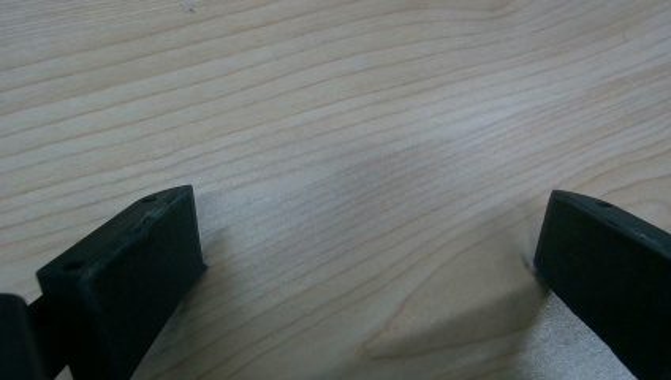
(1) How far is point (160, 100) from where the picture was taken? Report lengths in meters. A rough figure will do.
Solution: 0.12
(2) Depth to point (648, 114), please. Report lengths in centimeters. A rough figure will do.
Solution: 12
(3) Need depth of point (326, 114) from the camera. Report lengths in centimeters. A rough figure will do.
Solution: 12
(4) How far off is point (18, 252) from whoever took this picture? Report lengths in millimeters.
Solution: 99
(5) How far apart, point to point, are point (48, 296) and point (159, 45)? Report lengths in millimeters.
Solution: 109
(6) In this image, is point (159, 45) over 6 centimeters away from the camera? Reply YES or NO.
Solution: YES.
